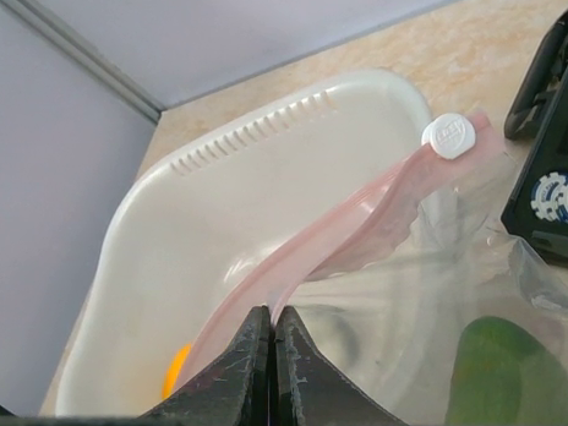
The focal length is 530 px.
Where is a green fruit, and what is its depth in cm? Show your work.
Pixel: (511, 381)
Opposite edges: (453, 371), (565, 372)
Span in the image = √((565 - 453)² + (372 - 371)²) = 112 px
Real span ≈ 7.4 cm
Distance = focal length × real span / span in the image = 530 × 7.4 / 112 = 35.0 cm
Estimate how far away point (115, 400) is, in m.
0.472
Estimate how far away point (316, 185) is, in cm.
50.0
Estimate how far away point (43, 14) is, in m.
0.821
